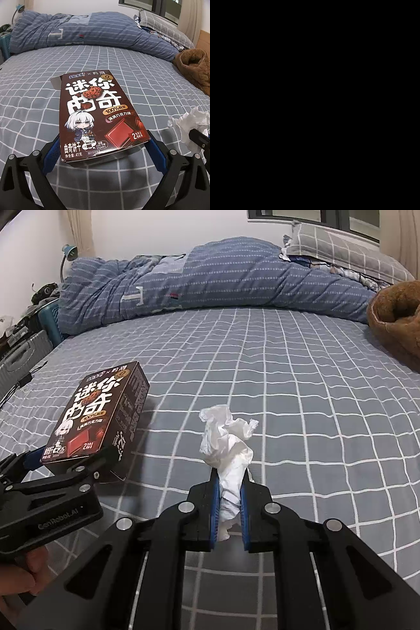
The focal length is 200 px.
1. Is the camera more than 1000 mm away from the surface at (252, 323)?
nope
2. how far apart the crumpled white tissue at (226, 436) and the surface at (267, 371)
252 mm
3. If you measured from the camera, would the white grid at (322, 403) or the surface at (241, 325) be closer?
the white grid at (322, 403)
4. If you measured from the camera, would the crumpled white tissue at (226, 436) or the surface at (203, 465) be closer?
the crumpled white tissue at (226, 436)
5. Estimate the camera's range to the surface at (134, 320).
739 mm
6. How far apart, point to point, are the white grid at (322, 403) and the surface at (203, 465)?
182 mm
